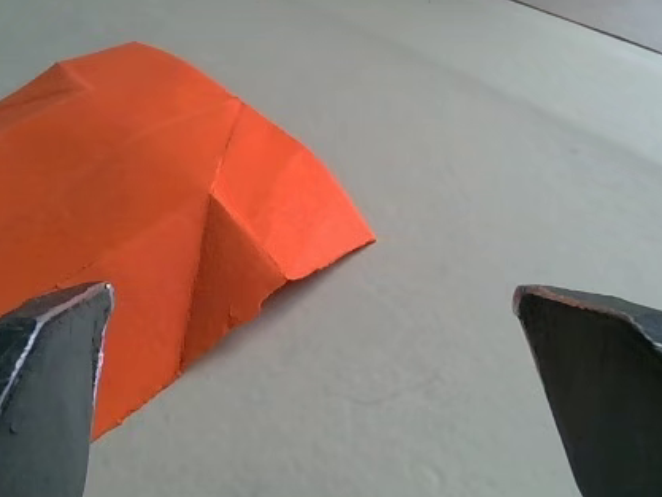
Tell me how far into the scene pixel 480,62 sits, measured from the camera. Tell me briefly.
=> I'd say 23.3 centimeters.
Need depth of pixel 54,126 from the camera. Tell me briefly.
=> It's roughly 19.7 centimeters from the lens.
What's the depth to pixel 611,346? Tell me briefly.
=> Depth: 8.1 centimeters.
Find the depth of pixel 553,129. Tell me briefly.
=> Roughly 20.9 centimeters from the viewpoint.
